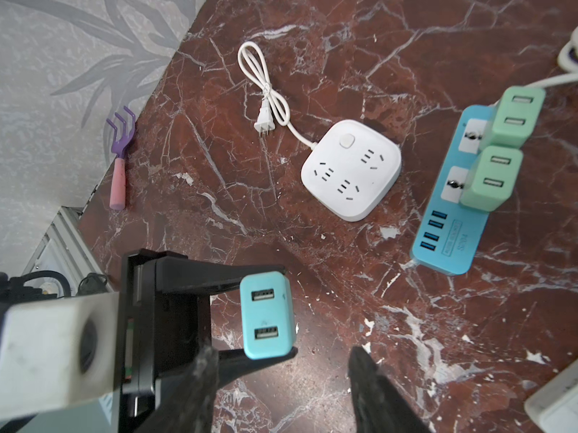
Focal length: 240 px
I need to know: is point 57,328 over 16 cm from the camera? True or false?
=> false
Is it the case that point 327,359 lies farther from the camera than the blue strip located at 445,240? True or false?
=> true
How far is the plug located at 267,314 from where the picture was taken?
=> 13.0 cm
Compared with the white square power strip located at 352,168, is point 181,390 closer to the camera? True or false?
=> true
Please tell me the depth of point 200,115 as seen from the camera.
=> 45.2 cm
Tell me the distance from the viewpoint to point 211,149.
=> 42.4 cm
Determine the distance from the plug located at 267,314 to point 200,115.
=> 42.2 cm
